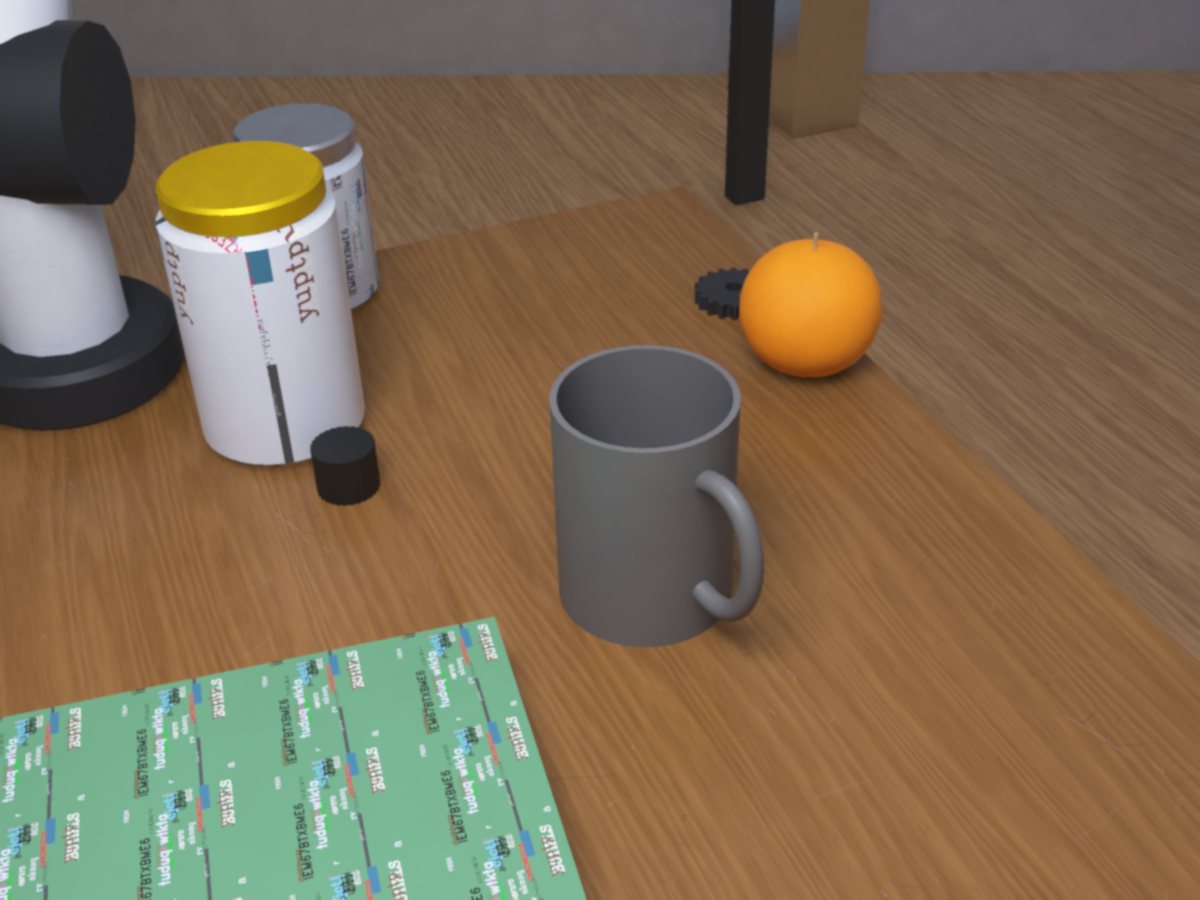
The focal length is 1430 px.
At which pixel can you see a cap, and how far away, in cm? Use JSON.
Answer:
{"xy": [345, 465], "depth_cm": 72.0}

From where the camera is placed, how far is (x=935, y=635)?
0.650 meters

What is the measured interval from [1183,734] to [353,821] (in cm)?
34.2

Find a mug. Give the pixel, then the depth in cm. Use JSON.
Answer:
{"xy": [650, 501], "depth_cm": 59.8}

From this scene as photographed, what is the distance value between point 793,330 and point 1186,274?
2149mm

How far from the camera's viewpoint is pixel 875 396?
0.805m

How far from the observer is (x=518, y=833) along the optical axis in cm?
52.4

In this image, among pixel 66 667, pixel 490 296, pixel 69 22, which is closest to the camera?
pixel 66 667

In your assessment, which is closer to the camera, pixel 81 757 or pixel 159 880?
pixel 159 880

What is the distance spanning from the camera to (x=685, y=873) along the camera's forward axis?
548 millimetres

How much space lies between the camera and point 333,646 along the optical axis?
65.2 cm

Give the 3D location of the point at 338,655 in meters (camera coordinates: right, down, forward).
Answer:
(-0.109, 0.086, 0.600)

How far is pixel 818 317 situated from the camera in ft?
2.537

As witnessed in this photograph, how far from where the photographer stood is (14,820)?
0.534 m

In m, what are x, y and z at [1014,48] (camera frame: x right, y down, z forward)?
(0.995, -0.964, 3.444)

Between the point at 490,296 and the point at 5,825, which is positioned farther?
the point at 490,296

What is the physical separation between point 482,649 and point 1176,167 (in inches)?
111.29

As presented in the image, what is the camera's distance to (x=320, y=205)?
2.324 feet

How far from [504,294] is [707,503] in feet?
1.103
